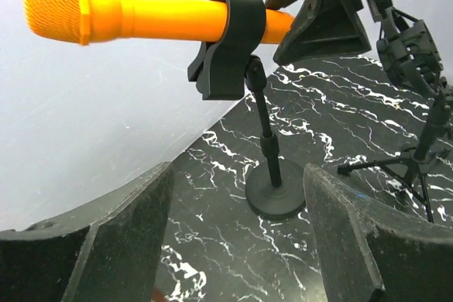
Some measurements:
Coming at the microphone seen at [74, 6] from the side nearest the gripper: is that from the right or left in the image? right
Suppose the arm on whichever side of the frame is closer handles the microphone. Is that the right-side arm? no
